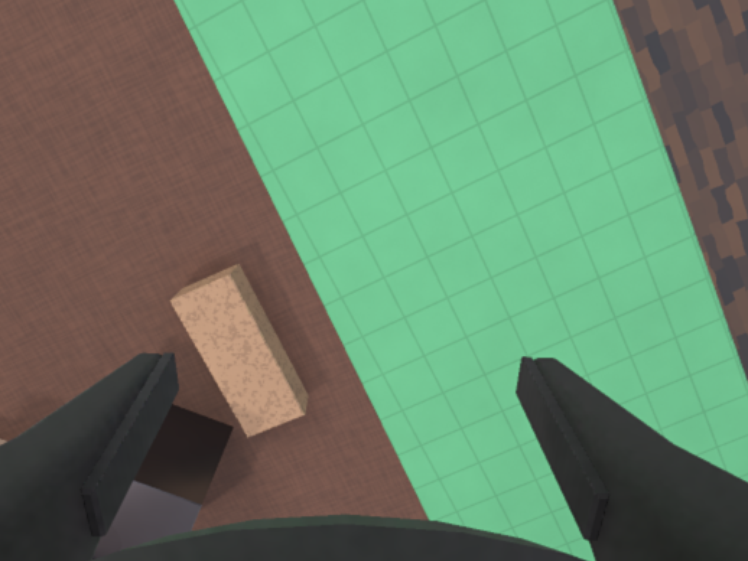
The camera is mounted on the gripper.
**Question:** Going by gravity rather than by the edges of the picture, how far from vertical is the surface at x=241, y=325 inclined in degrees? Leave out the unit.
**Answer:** 90

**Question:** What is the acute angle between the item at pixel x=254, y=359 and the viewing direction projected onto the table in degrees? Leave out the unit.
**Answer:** 19

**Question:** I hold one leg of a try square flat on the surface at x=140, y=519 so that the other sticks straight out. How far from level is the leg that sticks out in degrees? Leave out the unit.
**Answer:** 90

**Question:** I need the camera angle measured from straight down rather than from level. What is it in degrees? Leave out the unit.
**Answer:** 19

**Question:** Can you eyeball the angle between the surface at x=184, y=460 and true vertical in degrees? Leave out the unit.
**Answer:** 0

